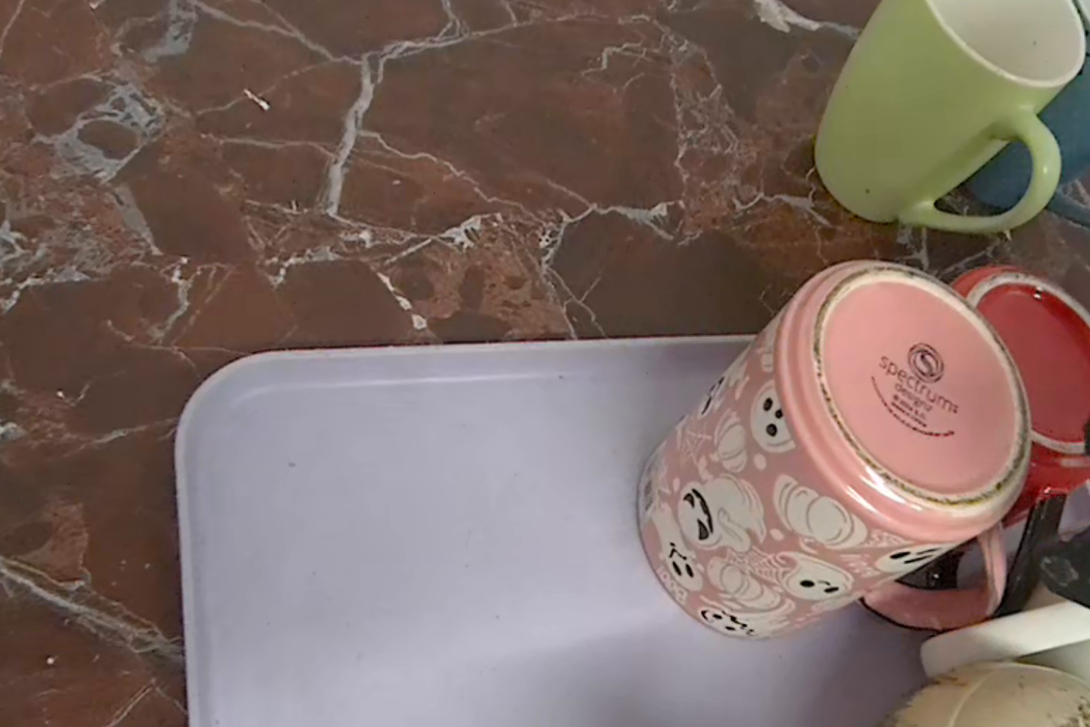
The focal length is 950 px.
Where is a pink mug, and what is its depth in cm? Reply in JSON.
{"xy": [844, 458], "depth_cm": 26.1}
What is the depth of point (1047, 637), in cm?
32.6
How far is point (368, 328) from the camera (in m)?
0.365
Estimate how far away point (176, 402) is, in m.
0.331
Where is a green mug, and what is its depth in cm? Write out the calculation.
Pixel: (966, 54)
Edges: (850, 57), (1051, 99)
Size in the image = sqrt((1051 - 850)^2 + (99 - 57)^2) = 205 px
Physical size: about 8.4 cm
Depth = focal length * physical size / size in the image = 950 * 8.4 / 205 = 38.9 cm
